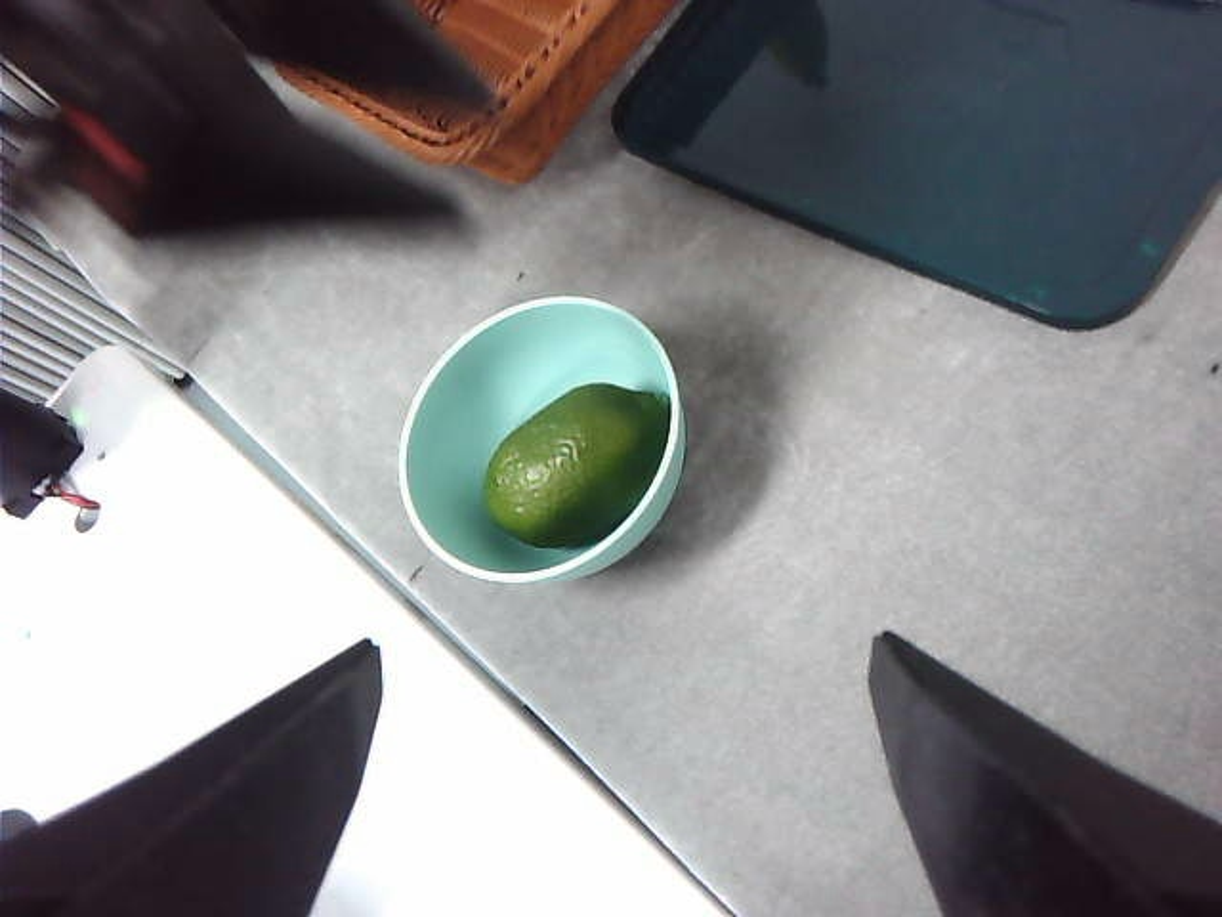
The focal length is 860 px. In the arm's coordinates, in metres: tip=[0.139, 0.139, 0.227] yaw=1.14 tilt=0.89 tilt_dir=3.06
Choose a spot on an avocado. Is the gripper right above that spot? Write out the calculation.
Avocado: pixel (575, 465)
Going straight down, the gripper lands at: (863, 788)
Gap right in the image: about -0.085 m
Gap up in the image: about 0.111 m
Image right, in the arm's axes = (cos(yaw), sin(yaw)) = (cos(1.14), sin(1.14)) = (0.418, 0.909)
Image up, in the arm's axes = (-sin(yaw), cos(yaw)) = (-0.909, 0.418)
Move = gap right * image right + gap up * image up = -0.085 * (0.418, 0.909) + 0.111 * (-0.909, 0.418) = (-0.136, -0.031) m
New position = tip + move = (0.139, 0.139) + (-0.136, -0.031) = (0.003, 0.108) m
Length of the move = sqrt((-0.136)^2 + (-0.031)^2) = 0.139 m
Lined up (within 0.02 m)? 0.139 >= 0.02, so no
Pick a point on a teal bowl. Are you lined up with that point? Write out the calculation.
Teal bowl: pixel (445, 413)
Going straight down, the gripper lands at: (863, 788)
Gap right in the image: about -0.148 m
Gap up in the image: about 0.147 m
Image right, in the arm's axes = (cos(yaw), sin(yaw)) = (cos(1.14), sin(1.14)) = (0.418, 0.909)
Image up, in the arm's axes = (-sin(yaw), cos(yaw)) = (-0.909, 0.418)
Move = gap right * image right + gap up * image up = -0.148 * (0.418, 0.909) + 0.147 * (-0.909, 0.418) = (-0.195, -0.073) m
New position = tip + move = (0.139, 0.139) + (-0.195, -0.073) = (-0.056, 0.066) m
Length of the move = sqrt((-0.195)^2 + (-0.073)^2) = 0.208 m
Lined up (within 0.02 m)? 0.208 >= 0.02, so no
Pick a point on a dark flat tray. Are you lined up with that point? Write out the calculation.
Dark flat tray: pixel (955, 136)
Going straight down, the gripper lands at: (863, 788)
Gap right in the image: about 0.069 m
Gap up in the image: about 0.259 m
Image right, in the arm's axes = (cos(yaw), sin(yaw)) = (cos(1.14), sin(1.14)) = (0.418, 0.909)
Image up, in the arm's axes = (-sin(yaw), cos(yaw)) = (-0.909, 0.418)
Move = gap right * image right + gap up * image up = 0.069 * (0.418, 0.909) + 0.259 * (-0.909, 0.418) = (-0.207, 0.171) m
New position = tip + move = (0.139, 0.139) + (-0.207, 0.171) = (-0.068, 0.310) m
Length of the move = sqrt((-0.207)^2 + 0.171^2) = 0.268 m
Lined up (within 0.02 m)? 0.268 >= 0.02, so no
